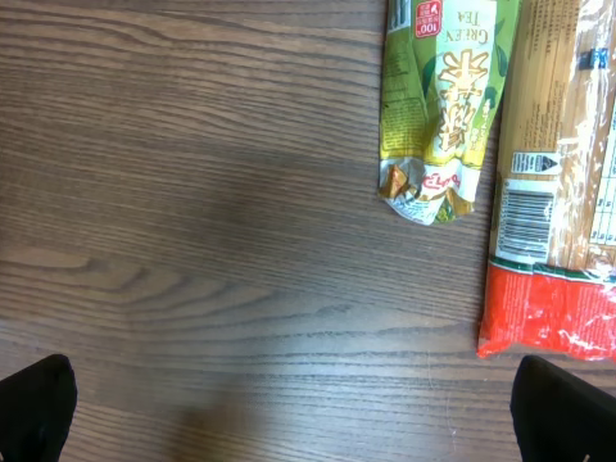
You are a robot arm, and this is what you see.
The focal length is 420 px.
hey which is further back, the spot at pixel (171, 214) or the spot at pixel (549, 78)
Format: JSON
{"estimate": "spot at pixel (171, 214)"}
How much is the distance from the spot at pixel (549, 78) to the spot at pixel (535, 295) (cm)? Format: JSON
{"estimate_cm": 11.1}
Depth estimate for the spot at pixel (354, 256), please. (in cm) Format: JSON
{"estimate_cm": 27.1}
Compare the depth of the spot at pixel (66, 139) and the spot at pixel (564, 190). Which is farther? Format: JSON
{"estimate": "spot at pixel (66, 139)"}
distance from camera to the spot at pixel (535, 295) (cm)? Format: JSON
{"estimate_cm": 22.9}
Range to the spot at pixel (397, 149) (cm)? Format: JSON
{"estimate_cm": 23.8}
